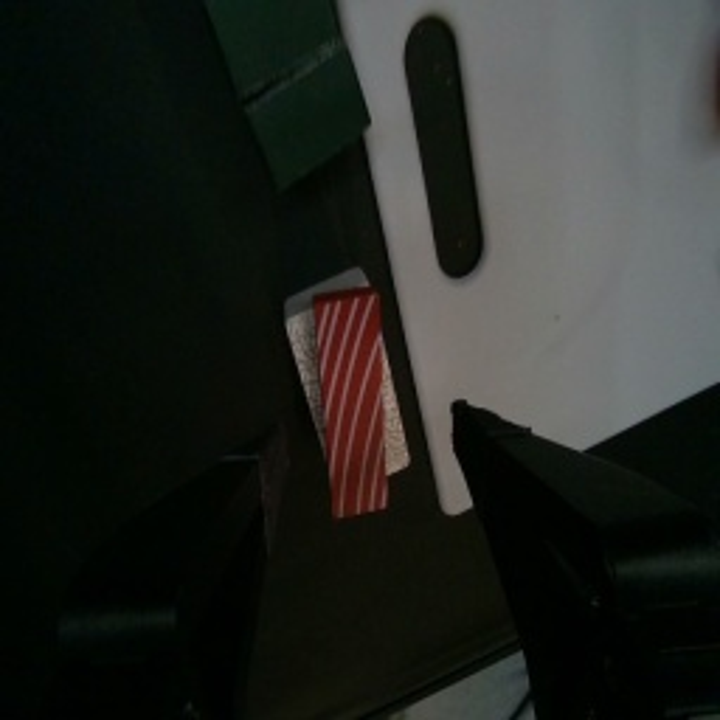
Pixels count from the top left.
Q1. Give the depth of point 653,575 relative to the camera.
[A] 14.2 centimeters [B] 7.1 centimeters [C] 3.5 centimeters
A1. B

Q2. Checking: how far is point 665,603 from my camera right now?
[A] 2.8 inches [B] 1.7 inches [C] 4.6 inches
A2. A

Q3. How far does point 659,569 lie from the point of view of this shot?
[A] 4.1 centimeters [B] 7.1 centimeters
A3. B

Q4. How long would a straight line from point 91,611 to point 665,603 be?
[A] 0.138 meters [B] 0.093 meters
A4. B

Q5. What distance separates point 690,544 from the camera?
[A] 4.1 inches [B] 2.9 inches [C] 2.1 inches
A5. B

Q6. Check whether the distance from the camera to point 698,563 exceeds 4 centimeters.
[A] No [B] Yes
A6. B

